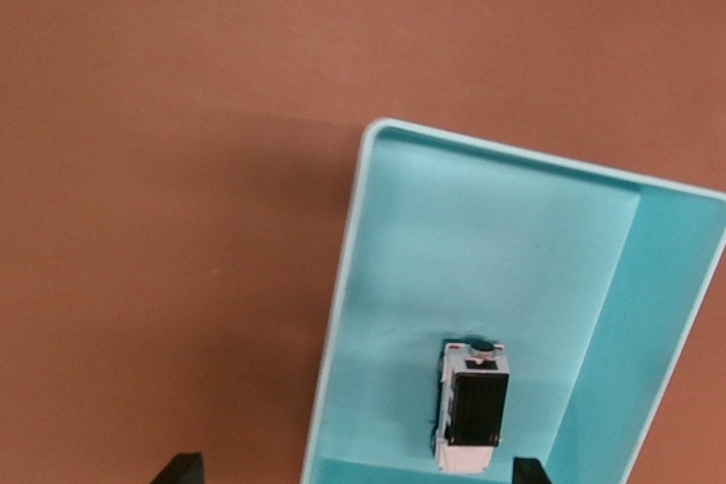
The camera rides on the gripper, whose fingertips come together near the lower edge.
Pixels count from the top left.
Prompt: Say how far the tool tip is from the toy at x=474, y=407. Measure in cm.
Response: 26.9

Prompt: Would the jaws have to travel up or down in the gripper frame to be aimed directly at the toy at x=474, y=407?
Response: down

